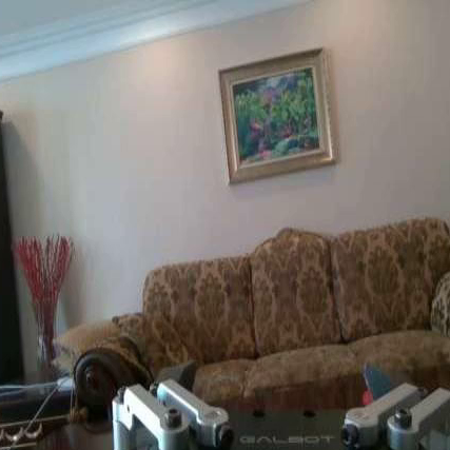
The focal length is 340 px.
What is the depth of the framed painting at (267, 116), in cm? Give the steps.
Physical size ≈ 78.0 cm
Edges: (224, 120), (329, 111)
Apparent size = √((329 - 224)² + (120 - 111)²) = 105 px
Distance from the camera = focal length × physical size / apparent size = 340 × 78.0 / 105 = 252.6 cm
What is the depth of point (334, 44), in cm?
253.3
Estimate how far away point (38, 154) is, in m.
2.747
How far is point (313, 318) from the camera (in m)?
2.139
